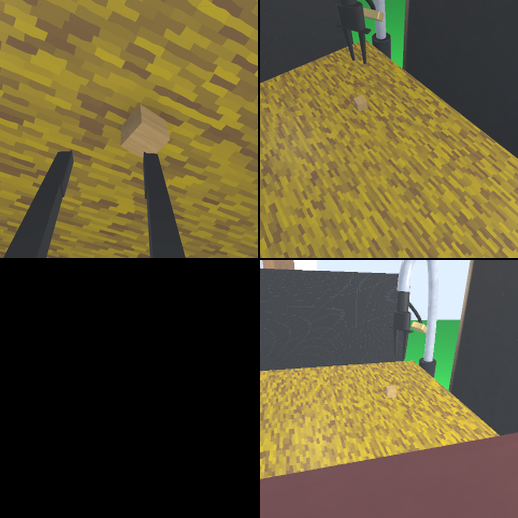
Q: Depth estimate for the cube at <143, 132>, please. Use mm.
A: 246 millimeters.
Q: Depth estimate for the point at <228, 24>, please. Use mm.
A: 223 millimeters.
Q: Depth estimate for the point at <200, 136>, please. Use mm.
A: 294 millimeters.
